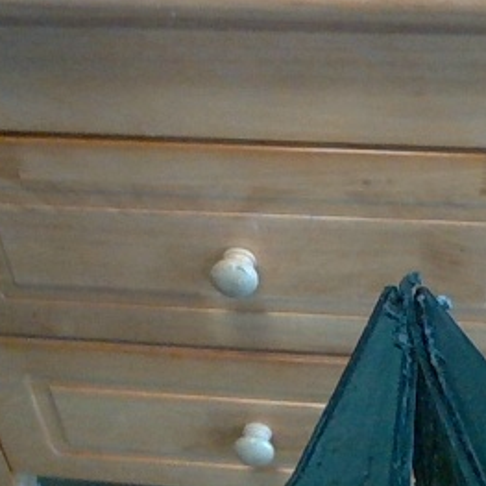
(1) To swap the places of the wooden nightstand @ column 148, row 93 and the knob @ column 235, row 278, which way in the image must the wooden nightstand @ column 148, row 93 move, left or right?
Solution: right
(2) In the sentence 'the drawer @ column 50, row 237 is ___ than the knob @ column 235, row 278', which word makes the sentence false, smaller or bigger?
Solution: smaller
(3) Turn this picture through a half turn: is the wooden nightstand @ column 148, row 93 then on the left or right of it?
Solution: right
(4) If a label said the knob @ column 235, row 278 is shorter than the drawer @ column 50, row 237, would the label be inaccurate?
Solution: no
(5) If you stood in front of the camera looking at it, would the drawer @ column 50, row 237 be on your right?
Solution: yes
